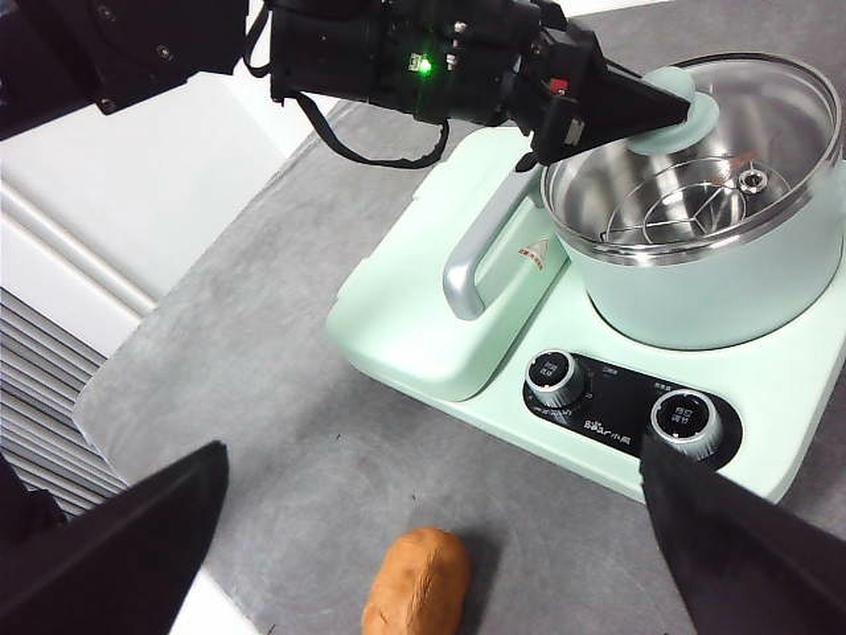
<question>Sweeping the potato seen at x=421, y=582 away from the lid seen at x=624, y=205 means moving it which way in the image, right or left?</question>
<answer>left</answer>
<question>To move the lid seen at x=624, y=205 closer to the middle of the picture, which way would it have to go, left or right?</question>
<answer>left</answer>
